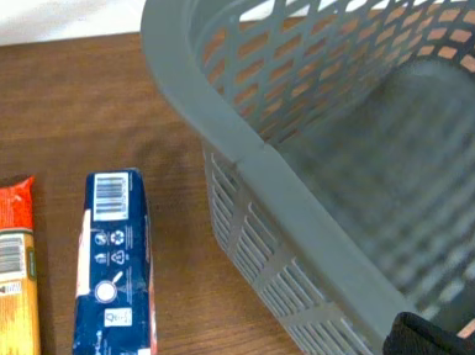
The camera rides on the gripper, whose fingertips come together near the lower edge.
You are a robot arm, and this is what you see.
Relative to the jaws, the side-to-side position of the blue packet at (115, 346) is 5.5 centimeters to the left.
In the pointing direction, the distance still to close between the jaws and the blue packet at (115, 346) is 16.0 centimeters.
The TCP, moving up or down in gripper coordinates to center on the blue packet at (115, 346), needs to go 17.1 centimeters down.
